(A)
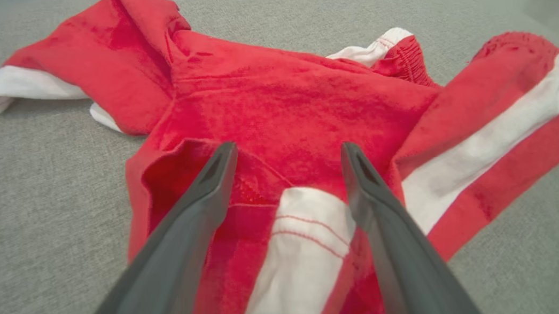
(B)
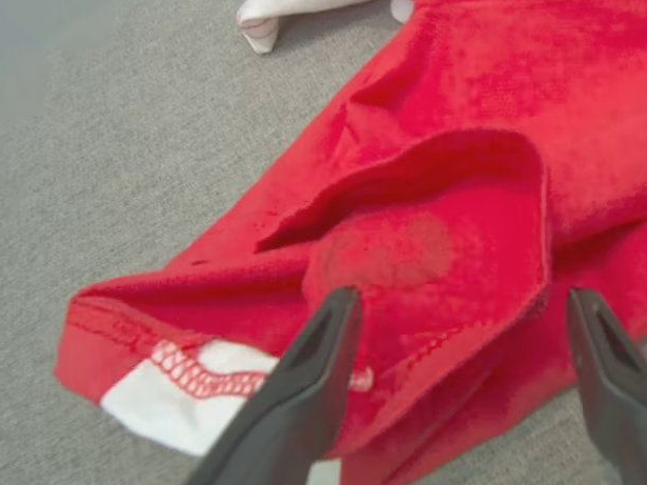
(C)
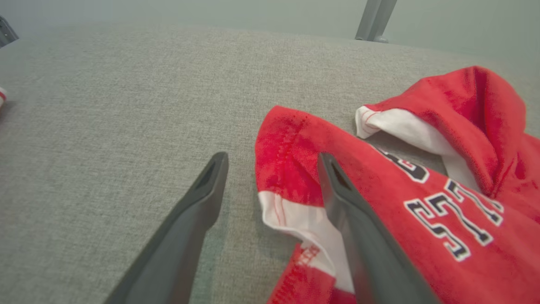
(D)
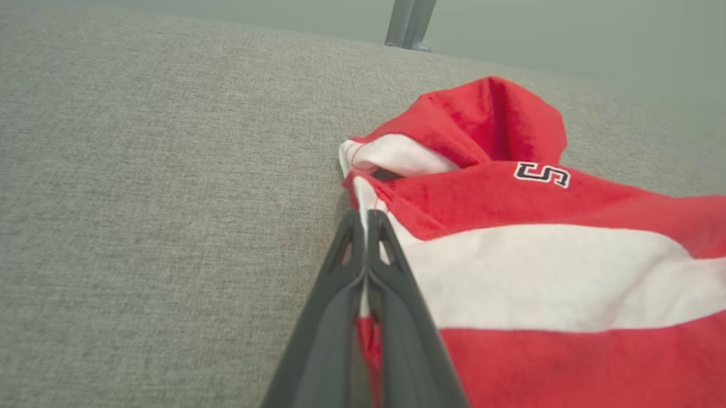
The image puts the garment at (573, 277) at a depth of 10.8 cm.
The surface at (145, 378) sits 9.6 cm from the camera.
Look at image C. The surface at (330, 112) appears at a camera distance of 17.1 cm.
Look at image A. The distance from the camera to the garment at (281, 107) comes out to 13.7 cm.
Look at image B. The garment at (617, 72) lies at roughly 13.4 cm from the camera.
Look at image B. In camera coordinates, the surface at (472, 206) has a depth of 11.9 cm.
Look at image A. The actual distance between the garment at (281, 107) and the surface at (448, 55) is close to 21.0 cm.
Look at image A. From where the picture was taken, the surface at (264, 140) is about 13.3 cm away.
